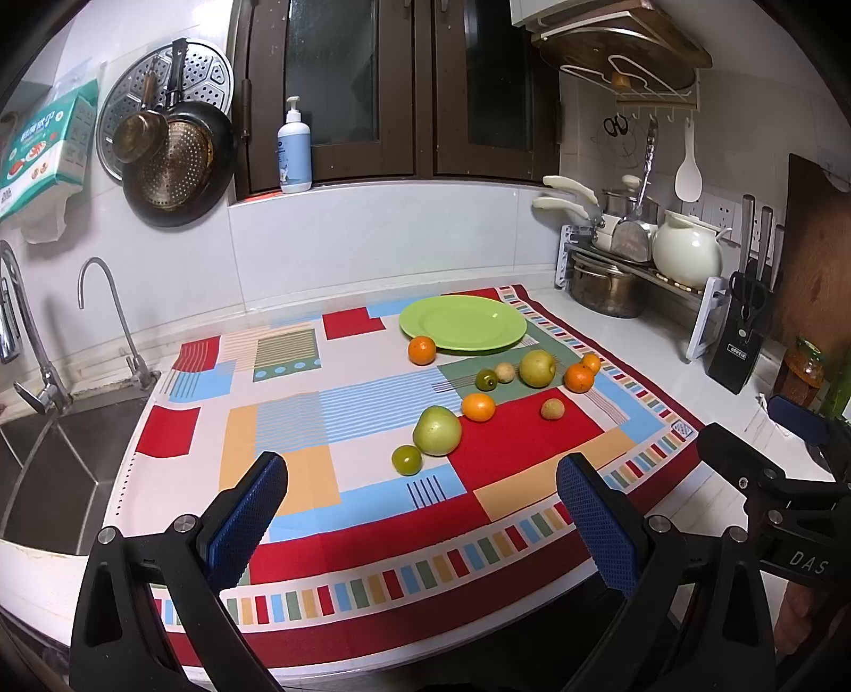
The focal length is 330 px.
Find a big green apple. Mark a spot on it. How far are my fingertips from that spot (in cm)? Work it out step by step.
Where the fingertips would meet: pixel (421, 446), depth ≈ 13.1 cm
Big green apple: pixel (437, 430), depth ≈ 30.3 cm
Forward = object depth - fingertip depth = 30.3 - 13.1 = 17.2 cm
Right of the fingertips ≈ 1.6 cm
Down from the fingertips ≈ 3.0 cm
Total distance = √(forward² + right² + down²) = √(17.2² + 1.6² + 3.0²) = 17.5 cm
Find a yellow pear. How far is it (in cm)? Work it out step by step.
Position in the image: (537, 368)
Opposite edges: (537, 349), (537, 388)
Size in pixels = 388 - 349 = 39 px
Physical size ≈ 5.0 cm
Distance = focal length · physical size / size in pixels = 330 · 5.0 / 39 = 42.3 cm
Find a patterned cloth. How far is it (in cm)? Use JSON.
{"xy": [298, 421], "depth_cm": 36.8}
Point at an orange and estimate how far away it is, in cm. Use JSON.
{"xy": [422, 350], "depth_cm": 45.5}
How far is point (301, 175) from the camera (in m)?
0.49
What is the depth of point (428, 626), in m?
0.18
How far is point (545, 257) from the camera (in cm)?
74.7
